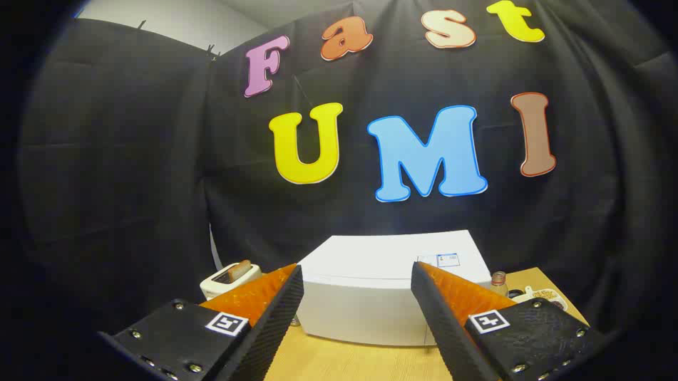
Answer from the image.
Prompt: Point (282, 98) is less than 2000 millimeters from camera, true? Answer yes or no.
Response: Yes

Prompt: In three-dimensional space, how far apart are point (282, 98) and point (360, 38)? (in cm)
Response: ~40.9 centimeters

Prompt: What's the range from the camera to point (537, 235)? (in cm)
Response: ~54.6 centimeters

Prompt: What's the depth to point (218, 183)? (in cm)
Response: ~97.4 centimeters

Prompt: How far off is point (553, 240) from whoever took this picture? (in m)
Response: ~0.522 meters

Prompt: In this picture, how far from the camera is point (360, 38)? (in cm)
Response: ~69.8 centimeters

